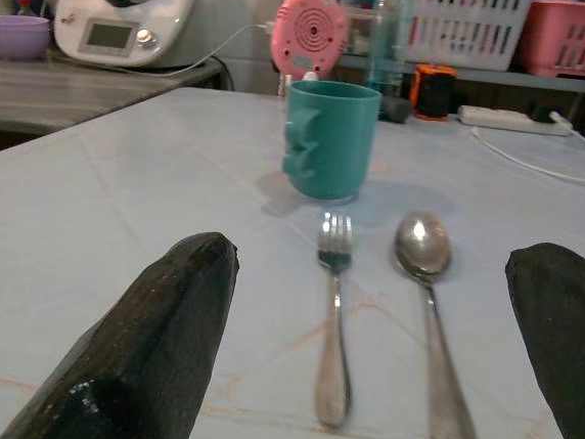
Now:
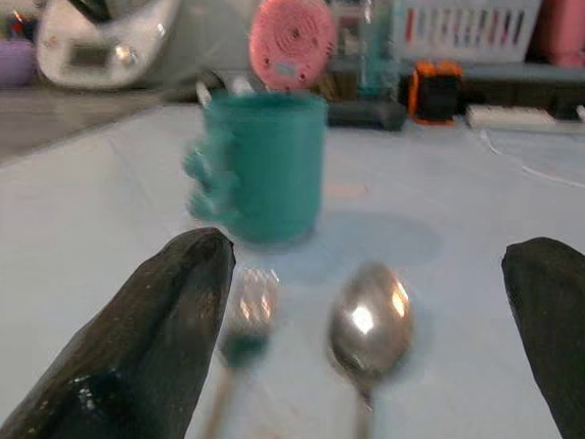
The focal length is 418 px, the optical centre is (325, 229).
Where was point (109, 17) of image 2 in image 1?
[130, 1]
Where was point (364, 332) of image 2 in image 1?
[422, 249]
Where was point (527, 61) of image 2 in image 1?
[510, 70]
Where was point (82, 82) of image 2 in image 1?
[101, 60]
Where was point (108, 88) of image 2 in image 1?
[125, 67]
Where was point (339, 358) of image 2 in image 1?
[405, 266]
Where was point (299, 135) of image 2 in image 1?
[365, 116]
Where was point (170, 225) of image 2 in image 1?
[243, 184]
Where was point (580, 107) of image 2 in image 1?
[553, 113]
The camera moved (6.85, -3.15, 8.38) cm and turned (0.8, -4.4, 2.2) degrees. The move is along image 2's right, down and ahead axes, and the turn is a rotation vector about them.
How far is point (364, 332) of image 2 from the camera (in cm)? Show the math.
Same point in image 1: (422, 249)
Lens distortion: small
Corrected for the turn = (422, 249) rotated by (-0.8, 4.4, -2.2) degrees = (457, 251)
Shift in x = 457 - 364 = 93 px
Pixels from centre = 457 - 325 = 132 px
Depth = (focal length * move right - pixels from centre * move ahead) / shift = (418 * 6.85 - 132 * 8.38) / 93 = (2863.3 - 1106.16) / 93 = 1757.14 / 93 = 18.9 cm
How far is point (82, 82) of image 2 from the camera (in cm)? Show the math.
Same point in image 1: (101, 60)
Lens distortion: small
Corrected for the turn = (101, 60) rotated by (-0.8, 4.4, -2.2) degrees = (136, 81)
Shift in x = 136 - 82 = 54 px
Pixels from centre = 136 - 325 = -189 px
Depth = (focal length * move right - pixels from centre * move ahead) / shift = (418 * 6.85 - (-189) * 8.38) / 54 = (2863.3 - (-1583.82)) / 54 = 4447.12 / 54 = 82.4 cm
